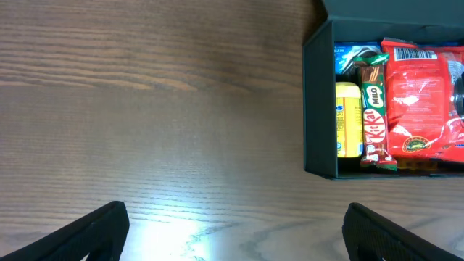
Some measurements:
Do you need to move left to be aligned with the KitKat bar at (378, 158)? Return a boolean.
False
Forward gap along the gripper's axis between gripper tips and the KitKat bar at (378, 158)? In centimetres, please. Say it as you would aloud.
Seventeen centimetres
